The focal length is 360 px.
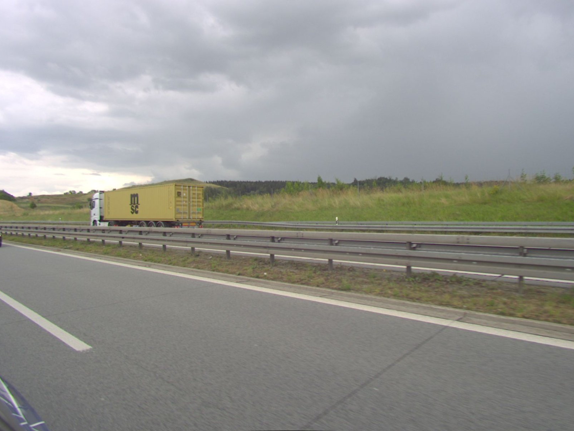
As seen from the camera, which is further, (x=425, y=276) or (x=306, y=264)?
(x=306, y=264)

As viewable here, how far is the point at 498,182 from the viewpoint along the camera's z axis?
2388cm

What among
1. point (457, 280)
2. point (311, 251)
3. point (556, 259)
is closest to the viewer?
point (556, 259)

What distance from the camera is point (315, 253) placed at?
8601 millimetres

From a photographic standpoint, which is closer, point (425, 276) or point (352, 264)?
point (425, 276)

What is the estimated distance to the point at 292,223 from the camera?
1166 inches

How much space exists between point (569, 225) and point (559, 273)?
16446 mm

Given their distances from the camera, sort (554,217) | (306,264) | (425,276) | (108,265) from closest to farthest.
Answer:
(425,276), (306,264), (108,265), (554,217)

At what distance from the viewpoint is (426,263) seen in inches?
267

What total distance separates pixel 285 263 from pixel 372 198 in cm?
2093

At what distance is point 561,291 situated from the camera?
18.9ft

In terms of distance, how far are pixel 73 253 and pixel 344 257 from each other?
14.6 m

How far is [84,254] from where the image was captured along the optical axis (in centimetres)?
1625

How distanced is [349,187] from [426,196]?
11.8 metres

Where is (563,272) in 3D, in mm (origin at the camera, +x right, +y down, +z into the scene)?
(4216, 836, 5399)

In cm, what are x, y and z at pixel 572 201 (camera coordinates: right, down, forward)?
(1591, -77, 1976)

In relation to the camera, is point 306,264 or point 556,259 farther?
point 306,264

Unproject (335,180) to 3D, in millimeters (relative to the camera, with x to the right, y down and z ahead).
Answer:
(5338, -3734, 39098)

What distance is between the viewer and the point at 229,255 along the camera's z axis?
12.1 m

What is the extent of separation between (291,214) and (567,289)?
90.1 feet

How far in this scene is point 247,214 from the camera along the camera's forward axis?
3672 centimetres

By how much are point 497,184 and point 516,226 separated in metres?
5.73

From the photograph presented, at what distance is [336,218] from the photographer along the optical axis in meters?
26.6
